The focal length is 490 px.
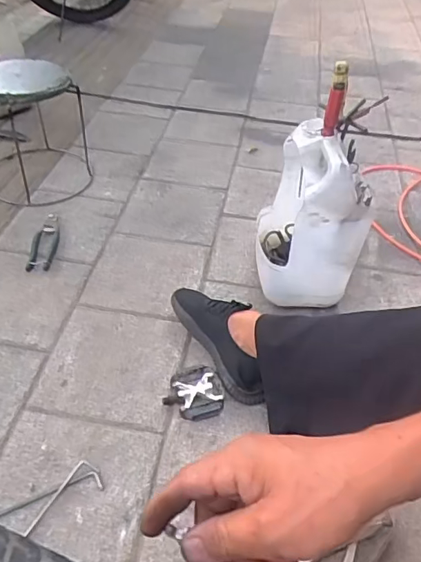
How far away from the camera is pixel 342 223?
909mm

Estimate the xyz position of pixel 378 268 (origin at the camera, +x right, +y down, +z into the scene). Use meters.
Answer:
(0.396, -0.030, 1.161)

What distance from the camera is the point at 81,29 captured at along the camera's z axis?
1997 millimetres

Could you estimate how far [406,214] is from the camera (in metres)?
1.330

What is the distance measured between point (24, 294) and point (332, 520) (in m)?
0.875

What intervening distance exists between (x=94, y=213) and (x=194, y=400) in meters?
0.581

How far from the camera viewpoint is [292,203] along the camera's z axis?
109.3 cm

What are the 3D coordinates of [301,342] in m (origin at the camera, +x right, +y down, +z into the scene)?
(0.139, 0.095, 0.754)

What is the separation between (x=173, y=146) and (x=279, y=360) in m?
0.857

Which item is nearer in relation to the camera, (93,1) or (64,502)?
(64,502)

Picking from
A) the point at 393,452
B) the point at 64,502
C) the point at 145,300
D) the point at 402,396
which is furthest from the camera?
the point at 145,300

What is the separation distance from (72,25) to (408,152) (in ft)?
4.560

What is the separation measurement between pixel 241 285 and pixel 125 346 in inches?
11.62

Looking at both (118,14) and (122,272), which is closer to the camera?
(122,272)

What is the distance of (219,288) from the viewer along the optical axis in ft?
3.554

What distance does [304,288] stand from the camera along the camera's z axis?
0.995m

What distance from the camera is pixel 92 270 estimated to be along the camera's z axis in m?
1.106

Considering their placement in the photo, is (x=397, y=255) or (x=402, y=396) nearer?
(x=402, y=396)

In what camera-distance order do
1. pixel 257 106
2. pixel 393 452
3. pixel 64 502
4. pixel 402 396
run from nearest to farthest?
pixel 393 452 → pixel 402 396 → pixel 64 502 → pixel 257 106

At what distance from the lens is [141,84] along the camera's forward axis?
1.736 metres

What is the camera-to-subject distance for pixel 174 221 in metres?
1.236

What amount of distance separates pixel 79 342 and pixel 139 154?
66.3 cm

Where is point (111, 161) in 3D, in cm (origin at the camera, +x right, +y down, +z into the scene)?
(-27.5, -33.1, 138.1)
